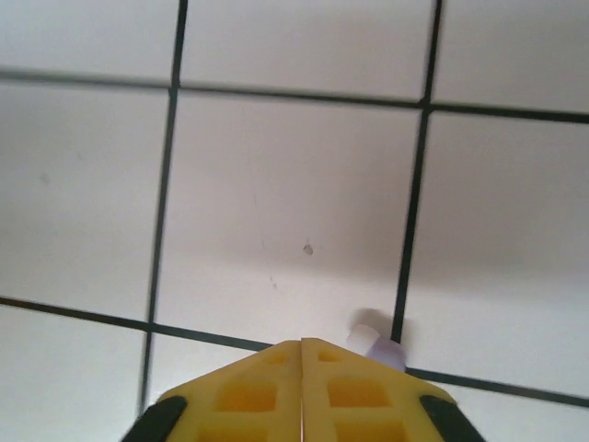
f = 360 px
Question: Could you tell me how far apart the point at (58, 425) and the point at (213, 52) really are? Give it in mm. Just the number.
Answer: 174

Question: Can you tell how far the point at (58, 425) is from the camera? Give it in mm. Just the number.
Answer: 160

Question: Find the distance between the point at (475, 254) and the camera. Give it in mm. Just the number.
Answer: 133

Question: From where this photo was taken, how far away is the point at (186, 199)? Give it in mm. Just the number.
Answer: 149

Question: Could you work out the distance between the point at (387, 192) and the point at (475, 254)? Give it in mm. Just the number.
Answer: 39

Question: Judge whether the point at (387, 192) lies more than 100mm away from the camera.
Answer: yep

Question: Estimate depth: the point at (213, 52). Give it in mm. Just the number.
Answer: 145

